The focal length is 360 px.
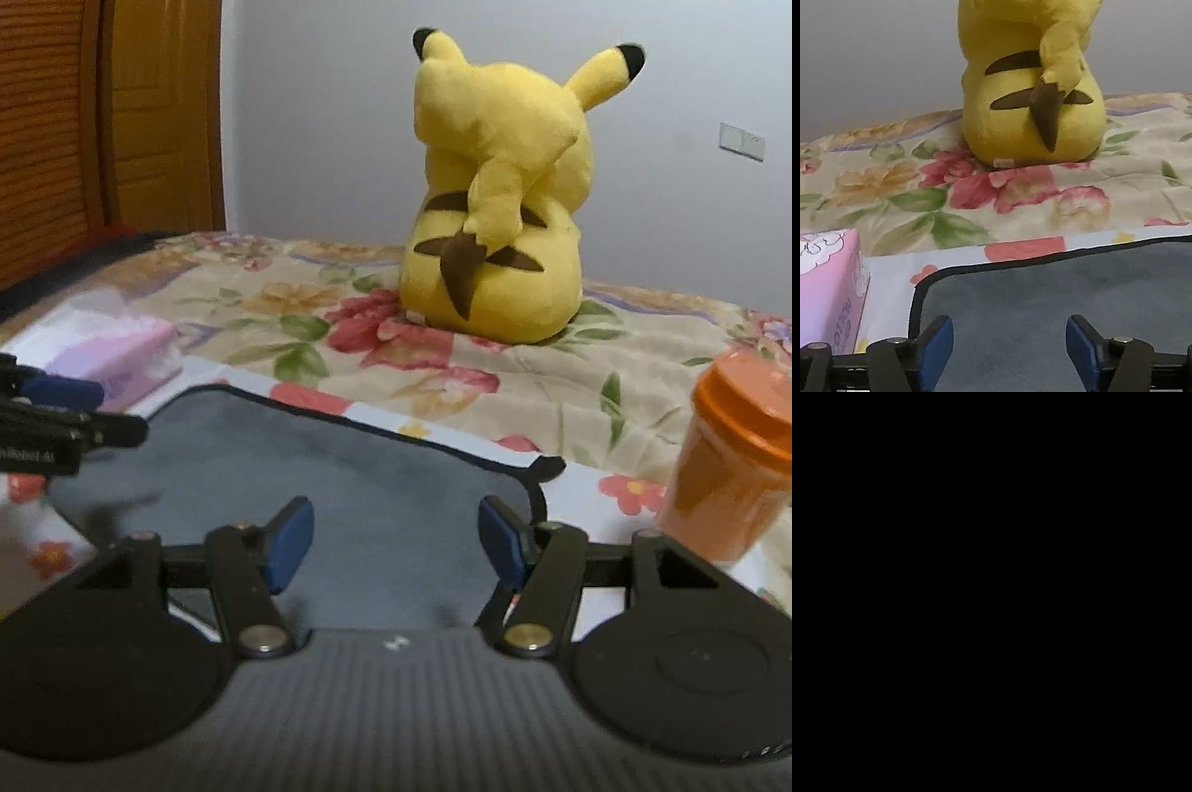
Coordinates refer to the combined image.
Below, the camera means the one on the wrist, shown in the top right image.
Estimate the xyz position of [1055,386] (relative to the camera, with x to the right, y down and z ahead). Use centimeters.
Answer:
(3.4, 10.9, 18.6)

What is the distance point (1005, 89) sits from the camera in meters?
0.508

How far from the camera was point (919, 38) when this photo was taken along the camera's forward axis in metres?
1.363

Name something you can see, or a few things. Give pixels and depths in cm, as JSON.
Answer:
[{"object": "yellow plush toy", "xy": [1033, 64], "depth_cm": 49.6}, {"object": "grey towel", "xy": [1106, 288], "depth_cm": 26.7}]

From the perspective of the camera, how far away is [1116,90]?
1.576 metres

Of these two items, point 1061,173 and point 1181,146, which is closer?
point 1061,173

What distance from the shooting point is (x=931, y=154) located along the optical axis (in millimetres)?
630

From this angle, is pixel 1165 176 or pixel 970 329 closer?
pixel 970 329

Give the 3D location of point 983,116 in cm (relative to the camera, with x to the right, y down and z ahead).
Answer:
(-1.8, -11.8, 52.4)

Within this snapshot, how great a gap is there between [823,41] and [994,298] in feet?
4.788

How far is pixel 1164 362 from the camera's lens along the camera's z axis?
85 mm

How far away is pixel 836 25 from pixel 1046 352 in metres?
1.511

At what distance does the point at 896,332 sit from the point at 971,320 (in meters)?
0.060

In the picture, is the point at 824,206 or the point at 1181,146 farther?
the point at 1181,146

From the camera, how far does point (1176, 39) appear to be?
4.819ft

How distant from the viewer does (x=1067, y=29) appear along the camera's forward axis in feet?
1.464

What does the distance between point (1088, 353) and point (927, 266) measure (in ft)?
0.791

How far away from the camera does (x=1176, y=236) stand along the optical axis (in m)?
0.323
